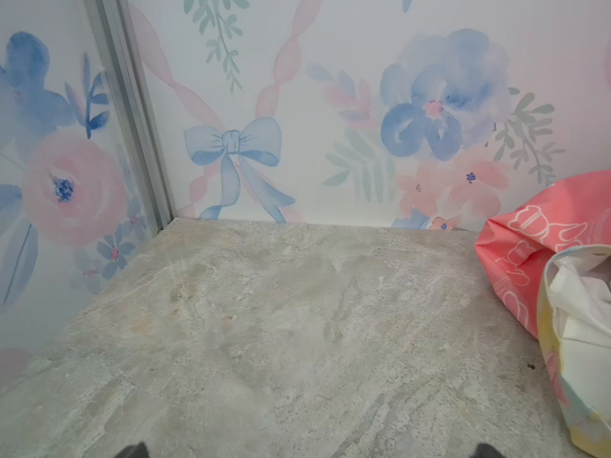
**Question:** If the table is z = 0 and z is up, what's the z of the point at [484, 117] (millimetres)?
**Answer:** 126 millimetres

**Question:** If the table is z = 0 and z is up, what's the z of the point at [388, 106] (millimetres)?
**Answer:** 138 millimetres

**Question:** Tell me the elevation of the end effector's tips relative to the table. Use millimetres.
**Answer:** 113 millimetres

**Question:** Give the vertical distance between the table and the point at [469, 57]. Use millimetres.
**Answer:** 185 millimetres

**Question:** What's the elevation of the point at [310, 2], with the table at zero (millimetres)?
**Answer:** 240 millimetres

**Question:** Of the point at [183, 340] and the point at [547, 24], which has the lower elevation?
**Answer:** the point at [183, 340]

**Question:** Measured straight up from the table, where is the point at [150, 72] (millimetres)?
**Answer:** 177 millimetres

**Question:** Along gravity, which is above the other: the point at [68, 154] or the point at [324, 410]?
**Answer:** the point at [68, 154]

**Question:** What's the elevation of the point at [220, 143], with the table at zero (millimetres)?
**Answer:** 93 millimetres

